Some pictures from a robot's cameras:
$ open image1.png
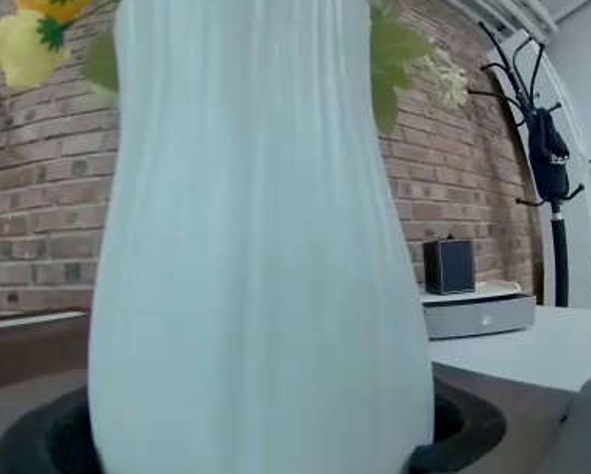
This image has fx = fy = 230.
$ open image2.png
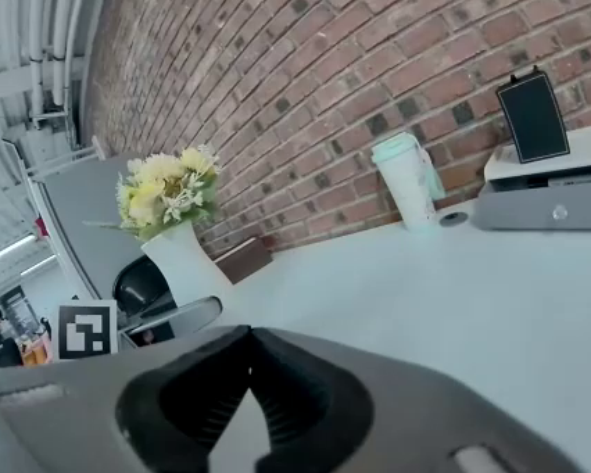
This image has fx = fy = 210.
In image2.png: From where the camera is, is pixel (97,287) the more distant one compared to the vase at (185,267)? yep
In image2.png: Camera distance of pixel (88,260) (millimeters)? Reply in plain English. Approximately 582mm.
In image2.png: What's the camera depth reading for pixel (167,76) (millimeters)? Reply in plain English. About 617mm from the camera.
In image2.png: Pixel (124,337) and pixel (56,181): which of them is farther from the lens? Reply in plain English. Pixel (56,181), I'd say.
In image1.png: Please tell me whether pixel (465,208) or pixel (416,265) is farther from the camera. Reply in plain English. Probably pixel (465,208).
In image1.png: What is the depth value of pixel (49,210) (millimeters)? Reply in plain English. I'd say 361mm.
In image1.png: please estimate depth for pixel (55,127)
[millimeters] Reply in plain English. 379mm from the camera.
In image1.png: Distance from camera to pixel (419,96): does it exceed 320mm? yep
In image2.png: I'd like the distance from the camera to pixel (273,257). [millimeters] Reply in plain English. Roughly 762mm from the viewpoint.
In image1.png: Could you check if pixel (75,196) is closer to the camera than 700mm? yep
